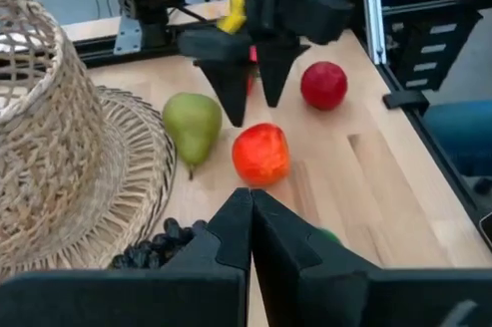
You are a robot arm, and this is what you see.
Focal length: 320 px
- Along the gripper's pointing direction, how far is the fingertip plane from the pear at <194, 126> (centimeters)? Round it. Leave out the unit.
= 30
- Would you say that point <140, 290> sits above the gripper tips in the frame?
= No.
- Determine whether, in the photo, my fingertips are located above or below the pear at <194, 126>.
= Below.
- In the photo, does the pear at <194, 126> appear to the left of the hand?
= Yes.
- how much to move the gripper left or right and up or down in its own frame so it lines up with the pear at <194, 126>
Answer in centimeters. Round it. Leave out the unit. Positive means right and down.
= [-4, 6]
